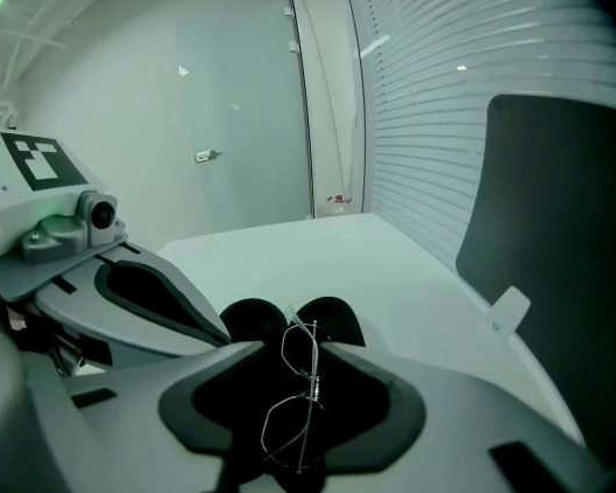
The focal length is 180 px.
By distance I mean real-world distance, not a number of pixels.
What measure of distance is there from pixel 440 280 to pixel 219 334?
0.917ft

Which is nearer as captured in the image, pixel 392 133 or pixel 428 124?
pixel 428 124

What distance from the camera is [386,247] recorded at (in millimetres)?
317

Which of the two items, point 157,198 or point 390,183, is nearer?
point 390,183

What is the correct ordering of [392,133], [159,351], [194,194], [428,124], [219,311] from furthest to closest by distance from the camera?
[194,194] > [392,133] > [428,124] > [219,311] > [159,351]

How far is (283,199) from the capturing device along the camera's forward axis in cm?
132.8

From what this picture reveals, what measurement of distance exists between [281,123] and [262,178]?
0.411m

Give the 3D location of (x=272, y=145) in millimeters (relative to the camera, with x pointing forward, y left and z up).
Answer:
(1138, 233, 717)

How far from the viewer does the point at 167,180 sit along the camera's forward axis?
1.106m

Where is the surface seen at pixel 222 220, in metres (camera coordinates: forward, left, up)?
(1.318, 0.686, 0.221)

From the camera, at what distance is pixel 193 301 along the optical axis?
0.311 ft

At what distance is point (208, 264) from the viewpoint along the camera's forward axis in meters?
0.294

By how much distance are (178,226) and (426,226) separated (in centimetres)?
165.5

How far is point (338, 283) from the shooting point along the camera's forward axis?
0.241 m

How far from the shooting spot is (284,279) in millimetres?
253

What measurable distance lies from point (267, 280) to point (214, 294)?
0.265 ft

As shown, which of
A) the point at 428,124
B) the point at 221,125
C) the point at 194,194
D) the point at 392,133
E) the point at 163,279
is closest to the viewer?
the point at 163,279

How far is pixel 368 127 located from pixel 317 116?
1028 millimetres

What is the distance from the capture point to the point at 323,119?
1.248 metres

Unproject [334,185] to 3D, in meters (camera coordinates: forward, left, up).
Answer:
(1.511, -0.240, 0.537)

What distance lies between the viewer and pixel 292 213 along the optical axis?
4.562 ft

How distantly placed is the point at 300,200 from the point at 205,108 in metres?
0.985
